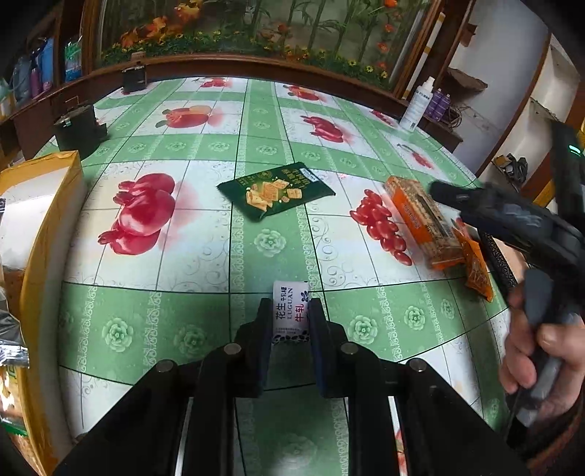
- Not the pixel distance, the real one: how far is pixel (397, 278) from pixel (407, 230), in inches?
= 2.7
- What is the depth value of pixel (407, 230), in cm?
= 21.1
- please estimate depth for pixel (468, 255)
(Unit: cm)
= 19.9
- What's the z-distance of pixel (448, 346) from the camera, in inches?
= 5.5
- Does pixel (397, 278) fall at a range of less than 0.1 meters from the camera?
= no
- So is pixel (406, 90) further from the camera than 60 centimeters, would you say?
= yes
